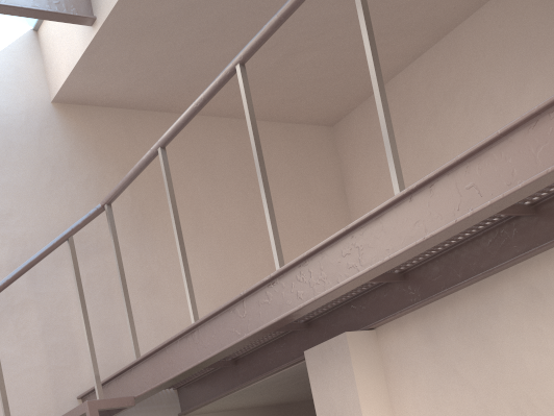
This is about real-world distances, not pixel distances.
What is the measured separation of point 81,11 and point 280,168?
2104 millimetres

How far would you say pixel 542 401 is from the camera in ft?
12.4

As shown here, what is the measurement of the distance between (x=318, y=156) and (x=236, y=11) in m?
1.96

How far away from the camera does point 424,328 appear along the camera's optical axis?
444 centimetres

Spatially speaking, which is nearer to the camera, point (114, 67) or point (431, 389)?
point (431, 389)

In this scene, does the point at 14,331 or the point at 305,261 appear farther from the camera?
the point at 14,331

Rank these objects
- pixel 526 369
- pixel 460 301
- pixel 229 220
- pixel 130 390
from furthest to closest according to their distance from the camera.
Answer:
1. pixel 229 220
2. pixel 130 390
3. pixel 460 301
4. pixel 526 369

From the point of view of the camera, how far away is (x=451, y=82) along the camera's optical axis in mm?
7031

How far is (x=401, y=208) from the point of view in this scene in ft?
11.5

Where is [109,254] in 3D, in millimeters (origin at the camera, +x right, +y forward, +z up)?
(-1149, 6782, -332)

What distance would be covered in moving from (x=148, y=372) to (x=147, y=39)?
86.1 inches

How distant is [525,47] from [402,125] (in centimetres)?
128

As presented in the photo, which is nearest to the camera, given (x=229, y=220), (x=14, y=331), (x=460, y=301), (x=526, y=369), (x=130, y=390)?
(x=526, y=369)

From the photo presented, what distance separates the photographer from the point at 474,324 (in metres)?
4.16

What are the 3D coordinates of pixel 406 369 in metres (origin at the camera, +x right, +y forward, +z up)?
(0.62, 4.54, -0.76)

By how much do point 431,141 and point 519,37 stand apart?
101cm

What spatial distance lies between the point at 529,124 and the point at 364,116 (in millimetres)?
4899

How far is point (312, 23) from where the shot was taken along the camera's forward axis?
6626 millimetres

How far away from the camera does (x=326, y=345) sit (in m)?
4.80

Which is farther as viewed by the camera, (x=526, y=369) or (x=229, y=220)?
(x=229, y=220)

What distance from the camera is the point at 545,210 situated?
12.6ft

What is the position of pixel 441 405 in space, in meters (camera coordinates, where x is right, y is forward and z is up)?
(0.76, 4.32, -0.89)

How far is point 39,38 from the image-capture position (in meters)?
7.13
